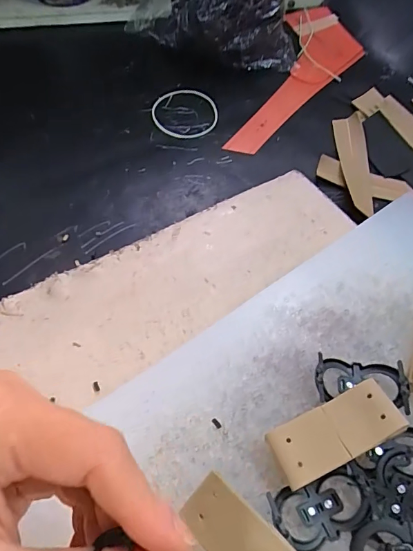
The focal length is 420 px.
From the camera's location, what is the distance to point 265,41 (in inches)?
18.48

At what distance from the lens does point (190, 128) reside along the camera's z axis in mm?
428

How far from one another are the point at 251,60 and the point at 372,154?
18.3cm

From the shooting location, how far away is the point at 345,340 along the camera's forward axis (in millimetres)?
249

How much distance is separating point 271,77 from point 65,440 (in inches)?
19.03

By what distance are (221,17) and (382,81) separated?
0.203m

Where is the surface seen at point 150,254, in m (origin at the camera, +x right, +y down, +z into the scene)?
(-0.040, -0.016, 0.306)

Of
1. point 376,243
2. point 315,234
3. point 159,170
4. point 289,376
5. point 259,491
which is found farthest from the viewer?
point 159,170

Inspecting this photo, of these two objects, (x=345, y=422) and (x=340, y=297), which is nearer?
(x=345, y=422)

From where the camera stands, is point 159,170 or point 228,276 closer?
point 228,276

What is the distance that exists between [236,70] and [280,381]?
389 mm

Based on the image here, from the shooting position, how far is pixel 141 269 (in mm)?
297

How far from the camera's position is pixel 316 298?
0.265m

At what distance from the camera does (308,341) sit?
9.75 inches

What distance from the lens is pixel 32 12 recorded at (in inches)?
20.80

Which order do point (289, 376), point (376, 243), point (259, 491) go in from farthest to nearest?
point (376, 243)
point (289, 376)
point (259, 491)

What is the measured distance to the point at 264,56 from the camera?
0.481 metres

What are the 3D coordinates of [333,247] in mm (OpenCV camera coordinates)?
(88, -20, 290)

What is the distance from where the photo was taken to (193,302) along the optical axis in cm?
28.3

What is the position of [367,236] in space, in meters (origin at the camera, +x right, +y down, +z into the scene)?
(0.114, -0.028, 0.296)

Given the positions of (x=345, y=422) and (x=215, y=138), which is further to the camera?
(x=215, y=138)

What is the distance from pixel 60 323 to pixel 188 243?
10.6 centimetres

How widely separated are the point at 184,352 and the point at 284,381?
58mm
